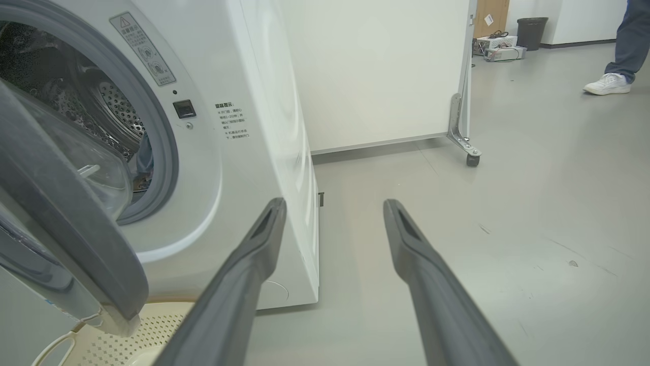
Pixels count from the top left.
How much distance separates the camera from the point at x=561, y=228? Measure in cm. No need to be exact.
60 centimetres

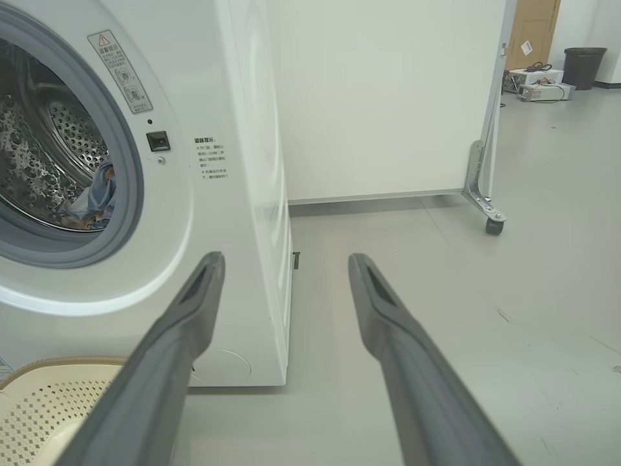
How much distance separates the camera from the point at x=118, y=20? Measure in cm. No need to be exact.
25 centimetres

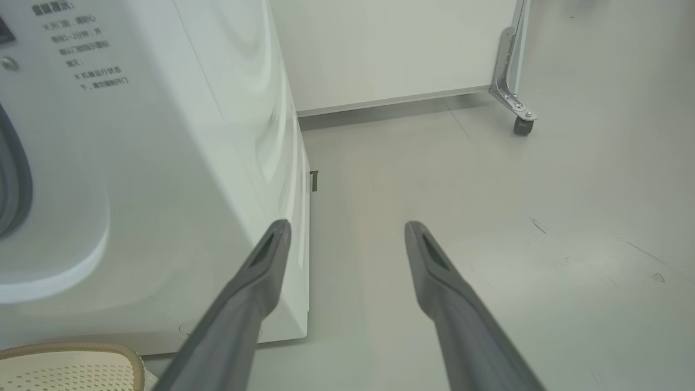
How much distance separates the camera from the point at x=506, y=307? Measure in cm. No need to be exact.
45 centimetres

